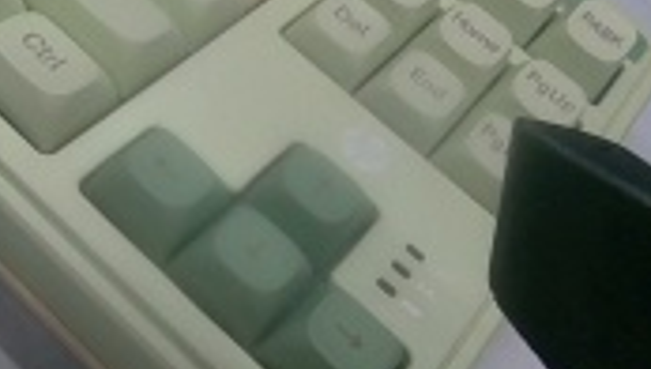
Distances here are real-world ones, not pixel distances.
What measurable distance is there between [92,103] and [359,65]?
5.6cm

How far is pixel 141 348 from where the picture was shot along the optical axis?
123 millimetres

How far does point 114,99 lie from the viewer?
13.9 cm

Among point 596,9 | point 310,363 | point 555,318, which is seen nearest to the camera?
point 555,318

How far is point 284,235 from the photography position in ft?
0.44

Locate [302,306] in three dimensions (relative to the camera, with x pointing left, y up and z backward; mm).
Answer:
(4, -19, -130)

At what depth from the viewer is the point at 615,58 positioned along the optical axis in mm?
189

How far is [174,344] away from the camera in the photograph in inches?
4.84

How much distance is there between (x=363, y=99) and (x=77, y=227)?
66mm

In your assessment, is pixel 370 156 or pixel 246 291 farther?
pixel 370 156

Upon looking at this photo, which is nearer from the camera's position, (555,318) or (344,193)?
(555,318)

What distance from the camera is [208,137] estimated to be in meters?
0.14

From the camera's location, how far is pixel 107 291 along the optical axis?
0.404ft

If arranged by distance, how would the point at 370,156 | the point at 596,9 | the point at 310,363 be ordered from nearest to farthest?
the point at 310,363, the point at 370,156, the point at 596,9

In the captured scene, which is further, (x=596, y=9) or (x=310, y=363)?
(x=596, y=9)

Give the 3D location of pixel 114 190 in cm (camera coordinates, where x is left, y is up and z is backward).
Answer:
(3.4, -0.1, -12.8)

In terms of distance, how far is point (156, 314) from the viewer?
0.403ft

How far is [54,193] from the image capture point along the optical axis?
0.13m

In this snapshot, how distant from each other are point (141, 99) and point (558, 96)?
86 millimetres

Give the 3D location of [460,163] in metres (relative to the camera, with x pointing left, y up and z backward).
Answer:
(-0.025, 0.004, -0.163)

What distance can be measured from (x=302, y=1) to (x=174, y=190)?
0.202 feet

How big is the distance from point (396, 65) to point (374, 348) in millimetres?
61

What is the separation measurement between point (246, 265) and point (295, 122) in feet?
0.12
